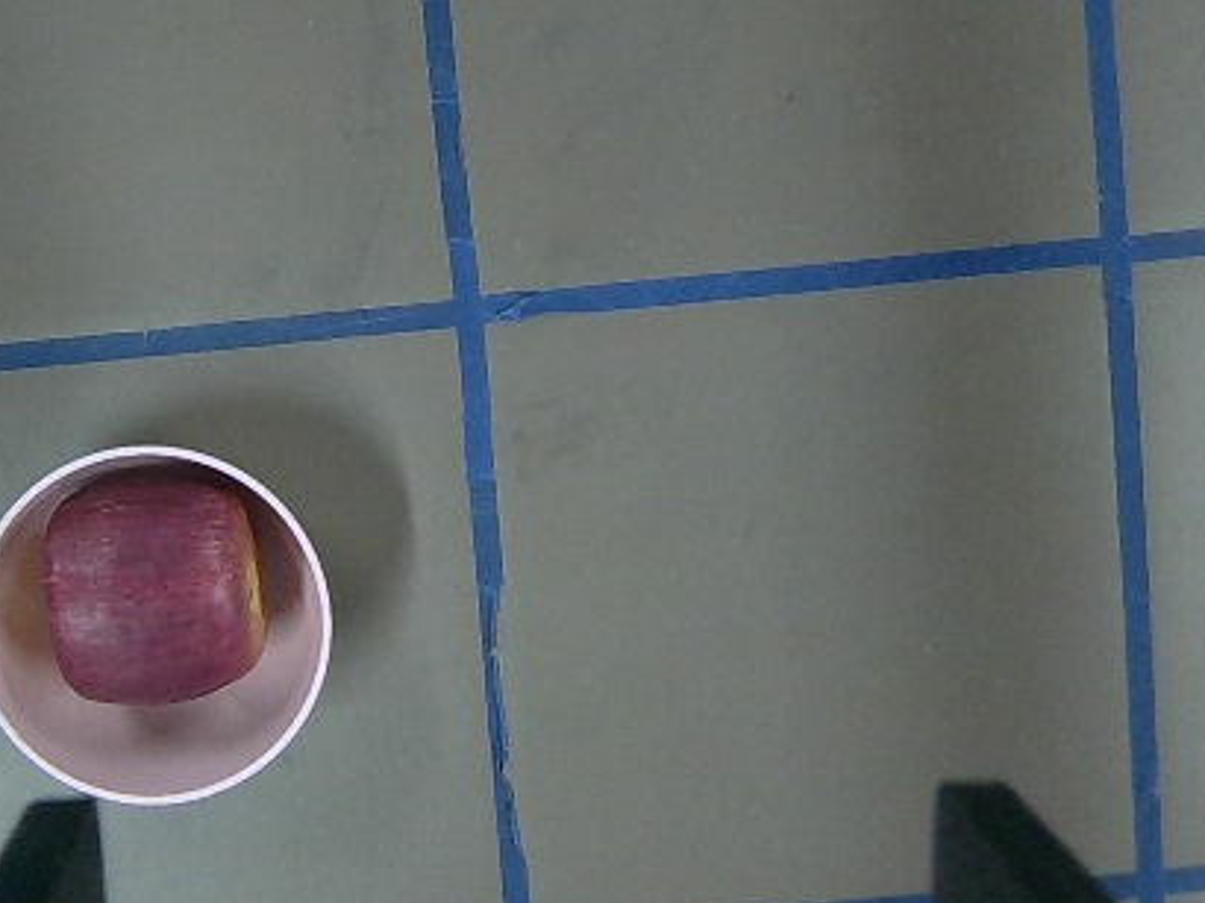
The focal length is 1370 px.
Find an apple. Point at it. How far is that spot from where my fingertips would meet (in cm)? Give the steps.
Where the fingertips would meet: at (510, 822), depth: about 16.0 cm
Apple: at (151, 560), depth: about 44.9 cm
Forward = object depth - fingertip depth = 44.9 - 16.0 = 28.9 cm
Right of the fingertips: about -9.6 cm
Down from the fingertips: about 1.8 cm
Distance = sqrt(forward^2 + right^2 + down^2) = sqrt(28.9^2 + (-9.6)^2 + 1.8^2) = 30.5 cm
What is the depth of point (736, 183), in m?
0.492
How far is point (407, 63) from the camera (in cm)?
48.9
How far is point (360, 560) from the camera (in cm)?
50.3
